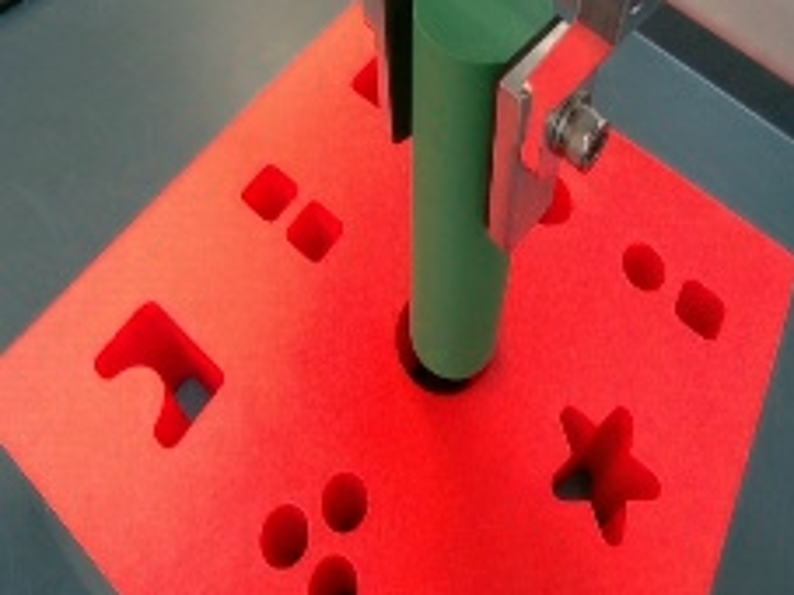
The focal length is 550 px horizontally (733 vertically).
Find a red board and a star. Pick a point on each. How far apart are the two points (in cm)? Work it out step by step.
Red board: pixel (330, 533), depth ≈ 17.3 cm
Star: pixel (603, 470), depth ≈ 21.8 cm
Gap across the image ≈ 10.0 cm
Depth gap = 21.8 - 17.3 = 4.5 cm
Distance = √(gap across the image² + depth gap²) = √(10.0² + 4.5²) = 11.0 cm
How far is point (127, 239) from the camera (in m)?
0.214
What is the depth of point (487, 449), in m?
0.188
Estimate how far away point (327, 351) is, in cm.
19.9
